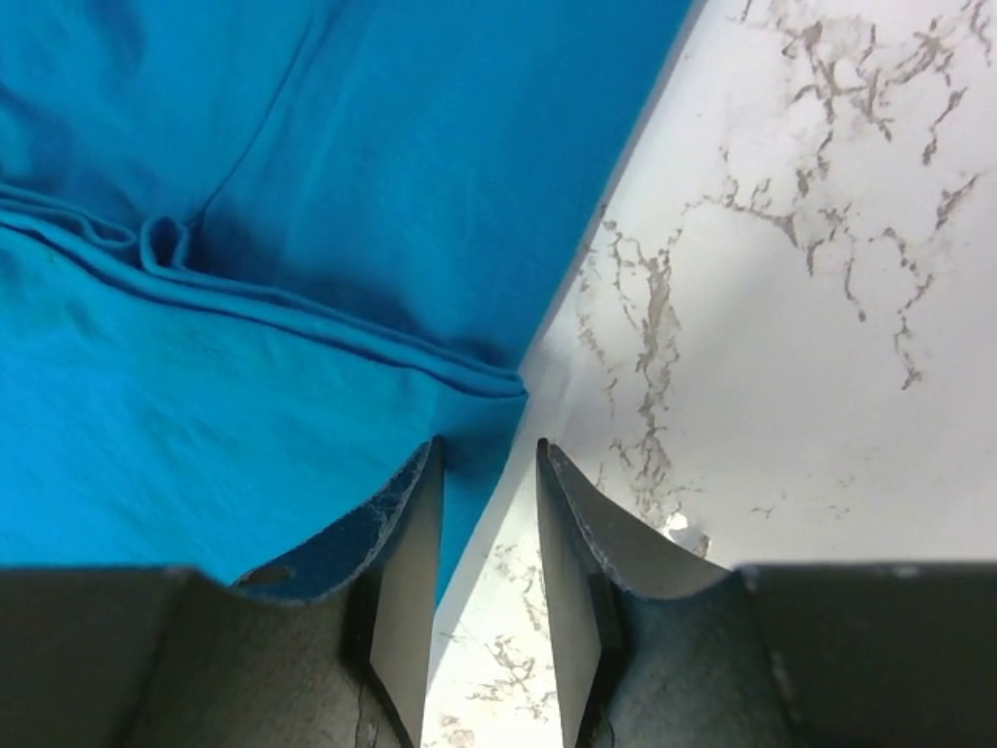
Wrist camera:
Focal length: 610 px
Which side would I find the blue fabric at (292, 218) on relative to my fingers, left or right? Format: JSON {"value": "left"}
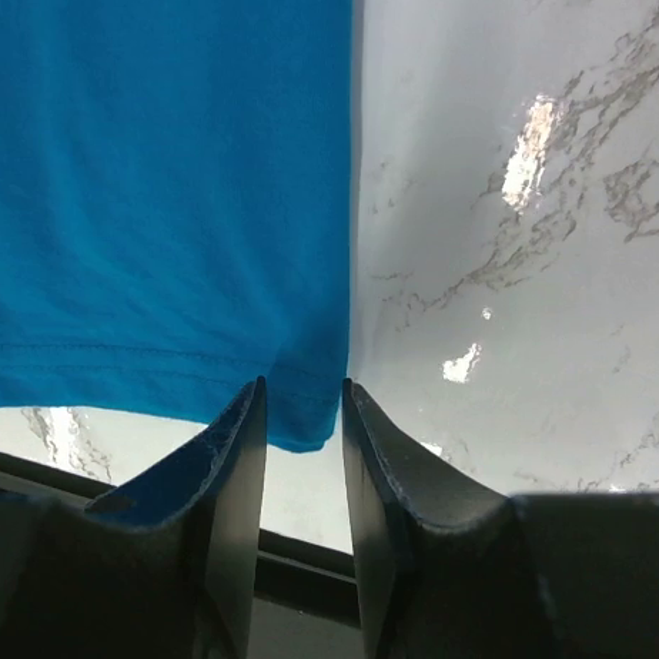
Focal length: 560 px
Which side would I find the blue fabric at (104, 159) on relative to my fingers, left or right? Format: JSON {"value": "left"}
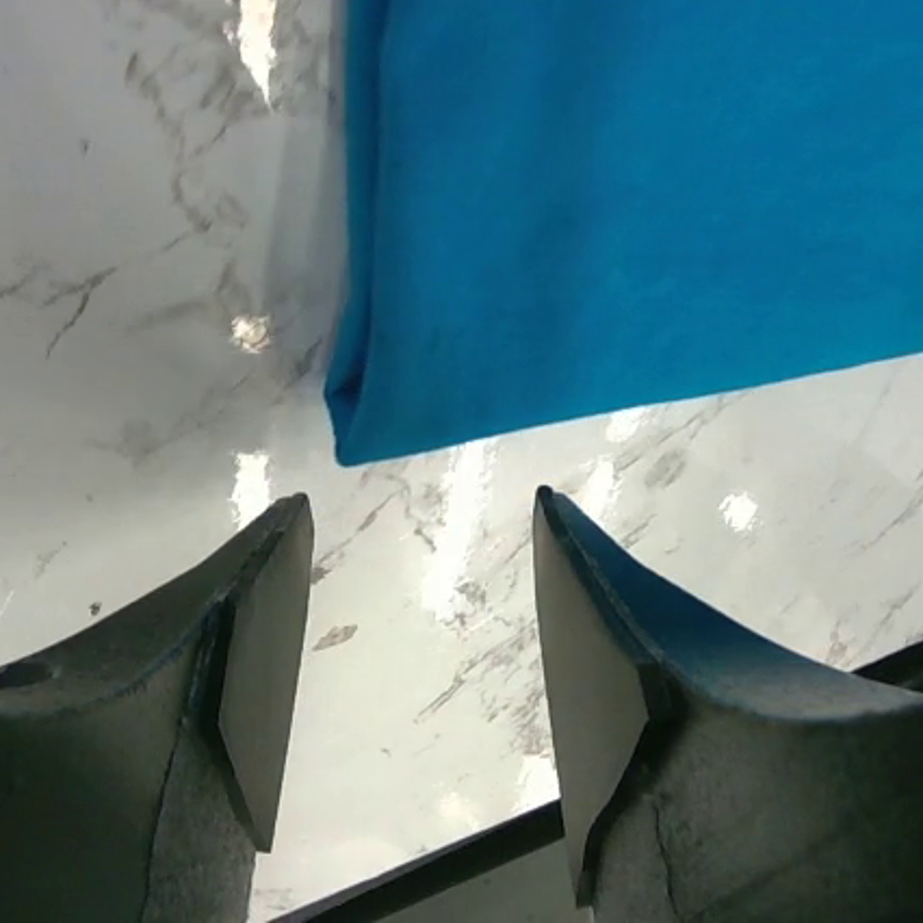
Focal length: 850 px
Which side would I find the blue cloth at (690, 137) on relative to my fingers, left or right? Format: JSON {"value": "right"}
